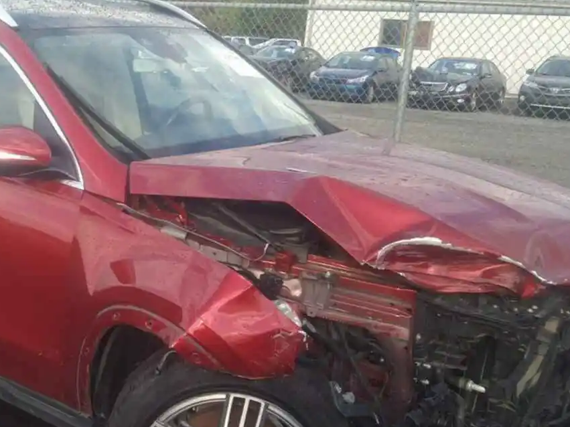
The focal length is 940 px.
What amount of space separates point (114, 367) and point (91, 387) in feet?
0.36

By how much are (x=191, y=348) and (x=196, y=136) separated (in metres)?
1.16

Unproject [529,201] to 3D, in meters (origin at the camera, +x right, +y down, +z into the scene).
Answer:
(0.85, -0.04, 3.44)

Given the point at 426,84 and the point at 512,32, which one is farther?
the point at 512,32

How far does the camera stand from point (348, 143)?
412 cm

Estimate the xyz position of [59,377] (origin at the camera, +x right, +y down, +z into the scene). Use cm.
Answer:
(-82, 60, 334)

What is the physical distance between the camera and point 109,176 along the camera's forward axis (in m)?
3.25

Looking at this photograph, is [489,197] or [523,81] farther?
[523,81]

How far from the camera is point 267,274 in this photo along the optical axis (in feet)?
9.93

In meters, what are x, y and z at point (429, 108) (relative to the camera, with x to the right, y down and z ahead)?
(2.84, -2.10, 19.37)

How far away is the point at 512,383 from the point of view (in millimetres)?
2980

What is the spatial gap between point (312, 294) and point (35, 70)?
54.9 inches

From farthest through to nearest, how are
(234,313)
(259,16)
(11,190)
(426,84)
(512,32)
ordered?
(512,32)
(426,84)
(259,16)
(11,190)
(234,313)

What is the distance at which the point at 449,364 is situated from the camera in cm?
300

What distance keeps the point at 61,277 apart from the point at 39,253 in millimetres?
130

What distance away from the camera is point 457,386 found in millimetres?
3029

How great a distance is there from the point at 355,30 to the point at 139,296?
2628 cm

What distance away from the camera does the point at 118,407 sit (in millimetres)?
3096

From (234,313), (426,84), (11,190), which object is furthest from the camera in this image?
(426,84)

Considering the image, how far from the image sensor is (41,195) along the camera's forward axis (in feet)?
10.9

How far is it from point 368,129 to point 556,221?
9.90 m

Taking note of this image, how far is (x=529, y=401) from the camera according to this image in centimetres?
299

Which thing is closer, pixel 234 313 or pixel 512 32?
pixel 234 313
